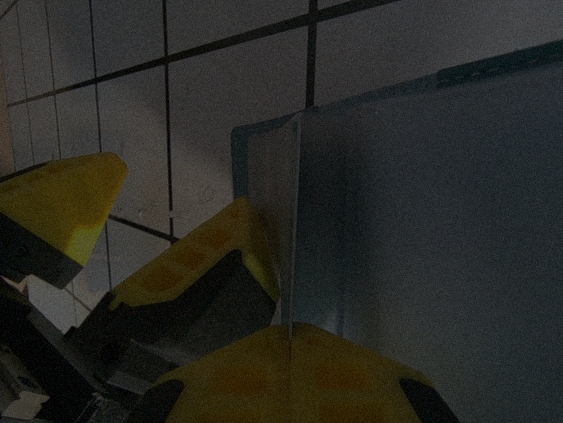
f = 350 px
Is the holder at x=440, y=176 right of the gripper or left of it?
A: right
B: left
A
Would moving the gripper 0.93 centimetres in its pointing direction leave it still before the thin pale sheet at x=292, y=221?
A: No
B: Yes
B
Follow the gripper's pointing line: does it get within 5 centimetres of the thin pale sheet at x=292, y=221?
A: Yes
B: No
A
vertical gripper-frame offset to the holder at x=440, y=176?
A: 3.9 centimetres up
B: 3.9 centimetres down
A
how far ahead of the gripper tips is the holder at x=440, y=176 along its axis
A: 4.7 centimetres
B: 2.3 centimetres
B
